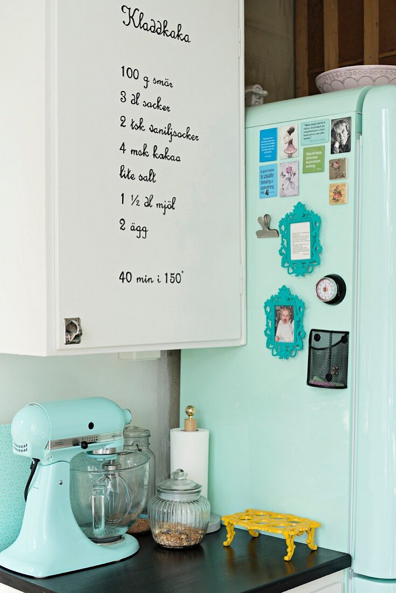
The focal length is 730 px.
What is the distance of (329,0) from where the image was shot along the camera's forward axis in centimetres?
264

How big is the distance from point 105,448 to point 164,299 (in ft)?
1.26

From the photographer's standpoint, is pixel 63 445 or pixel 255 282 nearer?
pixel 63 445

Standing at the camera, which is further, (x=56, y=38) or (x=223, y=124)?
(x=223, y=124)

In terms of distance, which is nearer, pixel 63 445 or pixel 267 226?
pixel 63 445

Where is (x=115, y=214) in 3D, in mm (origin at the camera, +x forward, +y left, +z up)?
(1656, 187, 186)

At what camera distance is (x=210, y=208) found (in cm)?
190

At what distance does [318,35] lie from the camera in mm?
2707

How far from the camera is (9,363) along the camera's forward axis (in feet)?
6.04

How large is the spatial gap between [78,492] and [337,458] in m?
0.66

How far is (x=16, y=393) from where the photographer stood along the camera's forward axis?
1859mm

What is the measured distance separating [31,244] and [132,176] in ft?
0.97

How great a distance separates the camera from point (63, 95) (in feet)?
5.08

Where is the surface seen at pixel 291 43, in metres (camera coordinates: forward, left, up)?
(2.77, -0.35, 0.96)

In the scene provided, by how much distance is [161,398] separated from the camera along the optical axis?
224 cm

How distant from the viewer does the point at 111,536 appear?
1801 mm

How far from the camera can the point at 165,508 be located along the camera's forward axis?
183cm

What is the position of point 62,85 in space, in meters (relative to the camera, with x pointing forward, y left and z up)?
(1.54, 0.28, 0.44)

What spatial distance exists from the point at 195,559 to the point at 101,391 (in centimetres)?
55

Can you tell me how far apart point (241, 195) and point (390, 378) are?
0.64m

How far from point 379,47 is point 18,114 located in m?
1.44
